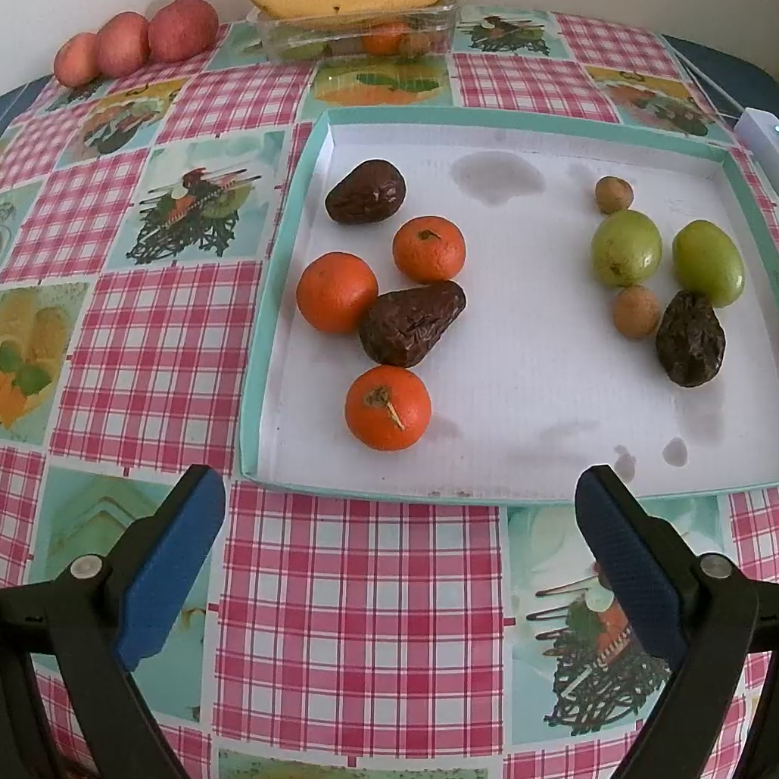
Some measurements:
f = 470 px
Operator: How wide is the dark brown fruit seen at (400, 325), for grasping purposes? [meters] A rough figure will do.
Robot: 0.03 meters.
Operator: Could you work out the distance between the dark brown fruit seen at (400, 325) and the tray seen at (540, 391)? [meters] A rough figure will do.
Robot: 0.07 meters.
